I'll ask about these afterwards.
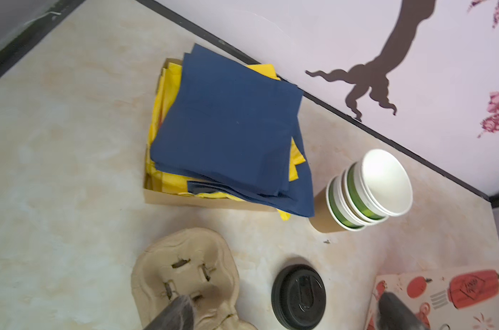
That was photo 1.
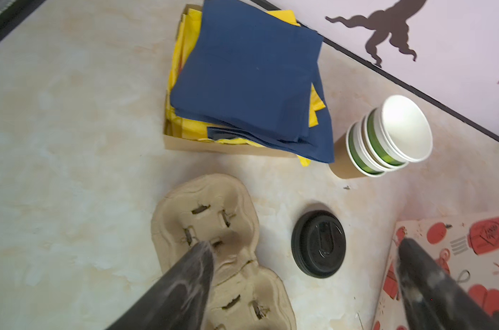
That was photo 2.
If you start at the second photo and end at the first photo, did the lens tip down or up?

up

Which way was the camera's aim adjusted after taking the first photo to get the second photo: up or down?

down

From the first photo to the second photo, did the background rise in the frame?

yes

